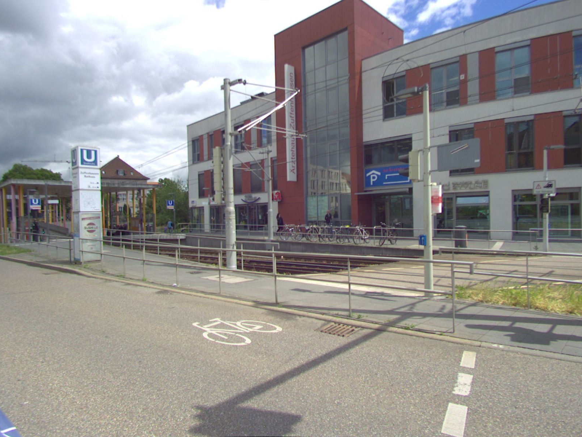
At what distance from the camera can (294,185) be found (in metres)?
29.3

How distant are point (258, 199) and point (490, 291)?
2749cm

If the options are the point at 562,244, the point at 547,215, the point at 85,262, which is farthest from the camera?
the point at 547,215

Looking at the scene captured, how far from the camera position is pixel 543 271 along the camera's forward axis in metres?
10.7

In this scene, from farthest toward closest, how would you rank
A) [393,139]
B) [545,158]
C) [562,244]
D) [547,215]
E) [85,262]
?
[547,215]
[393,139]
[545,158]
[562,244]
[85,262]

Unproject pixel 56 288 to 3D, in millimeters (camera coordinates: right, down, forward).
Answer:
(-5773, 1668, 8564)

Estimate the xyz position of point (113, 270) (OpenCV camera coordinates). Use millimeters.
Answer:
(-5773, 1632, 11446)

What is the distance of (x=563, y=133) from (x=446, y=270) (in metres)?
14.1

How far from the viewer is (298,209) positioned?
29004 mm

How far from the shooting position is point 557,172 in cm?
2011

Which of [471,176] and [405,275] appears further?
[471,176]

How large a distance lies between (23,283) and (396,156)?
853 inches

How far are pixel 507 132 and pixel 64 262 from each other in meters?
23.2

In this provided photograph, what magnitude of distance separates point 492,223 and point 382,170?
7293 mm

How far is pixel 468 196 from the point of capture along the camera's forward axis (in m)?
22.2

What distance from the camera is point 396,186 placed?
967 inches

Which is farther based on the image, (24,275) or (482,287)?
(24,275)

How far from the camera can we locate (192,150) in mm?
41919

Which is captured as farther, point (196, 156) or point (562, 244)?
point (196, 156)

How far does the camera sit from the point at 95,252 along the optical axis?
12467 mm

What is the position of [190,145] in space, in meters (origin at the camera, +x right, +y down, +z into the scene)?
(-11.92, -8.33, 42.08)

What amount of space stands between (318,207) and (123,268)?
1820 centimetres

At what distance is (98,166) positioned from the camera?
41.1 feet
